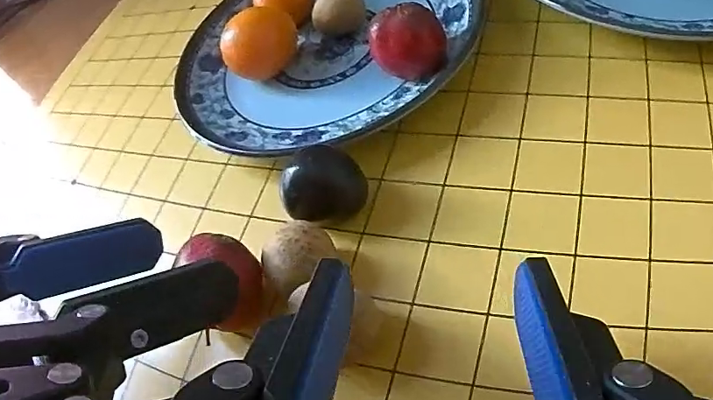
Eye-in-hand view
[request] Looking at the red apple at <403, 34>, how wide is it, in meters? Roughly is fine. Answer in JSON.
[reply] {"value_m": 0.03}
